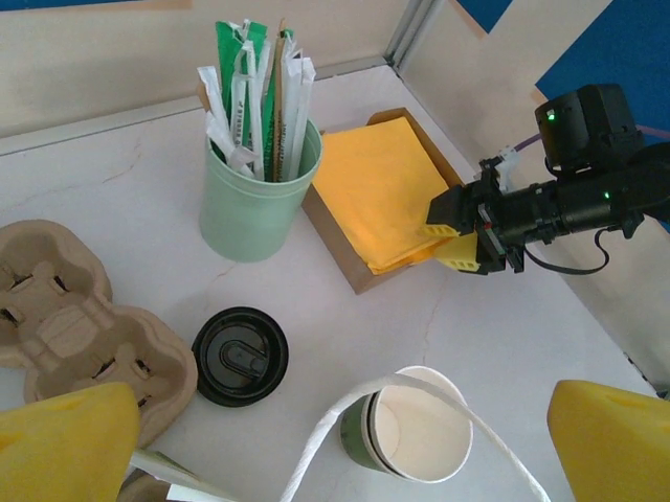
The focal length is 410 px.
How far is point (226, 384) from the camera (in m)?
0.382
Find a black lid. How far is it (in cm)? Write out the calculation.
Location: (241, 347)
Edges: (233, 308), (248, 404)
Size in the image = √((248 − 233)² + (404 − 308)²) = 97 px
True size ≈ 8.9 cm
Distance from the camera = focal length × true size / size in the image = 410 × 8.9 / 97 = 37.6 cm
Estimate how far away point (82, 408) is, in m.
0.078
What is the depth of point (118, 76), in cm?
49.6
